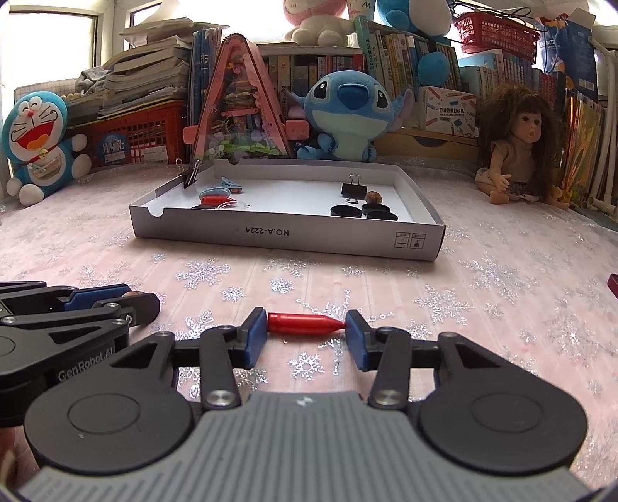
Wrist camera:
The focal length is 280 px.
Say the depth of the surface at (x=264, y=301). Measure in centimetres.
About 19.1 centimetres.
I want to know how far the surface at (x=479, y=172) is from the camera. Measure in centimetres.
About 45.7 centimetres.
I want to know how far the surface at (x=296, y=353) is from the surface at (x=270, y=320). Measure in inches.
About 0.9 inches.
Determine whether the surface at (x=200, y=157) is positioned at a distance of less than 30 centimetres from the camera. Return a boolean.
False
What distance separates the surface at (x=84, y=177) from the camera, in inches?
About 18.9 inches.
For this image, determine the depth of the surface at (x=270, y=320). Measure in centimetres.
About 15.7 centimetres.
